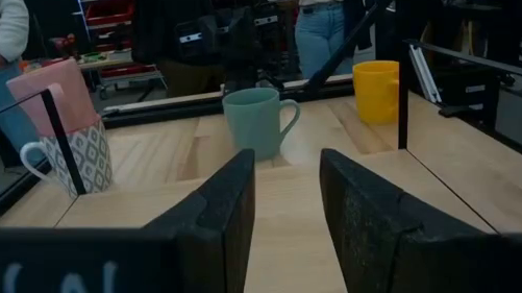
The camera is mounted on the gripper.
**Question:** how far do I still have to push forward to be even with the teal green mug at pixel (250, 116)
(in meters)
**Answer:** 0.379

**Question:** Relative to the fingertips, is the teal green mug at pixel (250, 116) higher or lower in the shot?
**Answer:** higher

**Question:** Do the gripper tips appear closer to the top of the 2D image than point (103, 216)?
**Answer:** yes

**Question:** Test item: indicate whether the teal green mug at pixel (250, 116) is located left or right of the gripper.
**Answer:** left

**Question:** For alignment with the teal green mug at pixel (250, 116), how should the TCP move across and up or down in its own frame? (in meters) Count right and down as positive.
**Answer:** (-0.031, 0.130)

